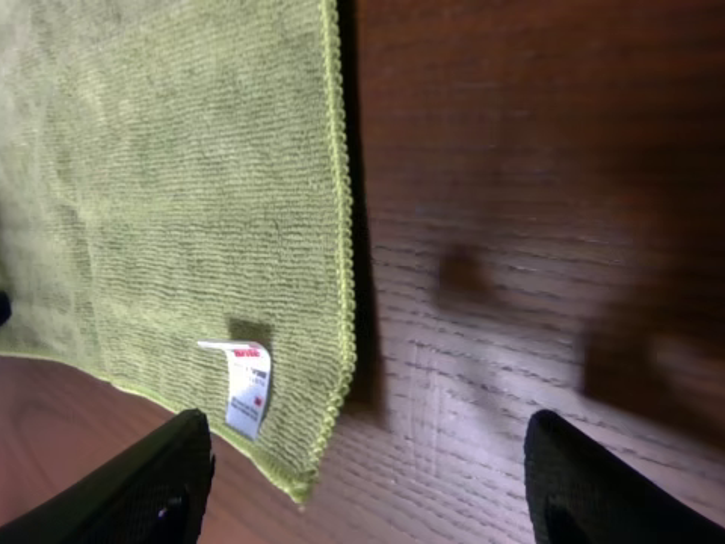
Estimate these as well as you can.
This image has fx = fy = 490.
For alignment with the green cloth near <141, 114>, the direction of travel is left.
The side of the gripper that the white care label near <248, 355> is on is the left.
Moving straight along its axis, the tool tip reaches the level of the white care label near <248, 355> after 6 centimetres.
The forward distance from the fingertips along the tool axis to the green cloth near <141, 114> is 11 centimetres.
To point right at the green cloth near <141, 114>, the image-frame shift for the gripper is up.
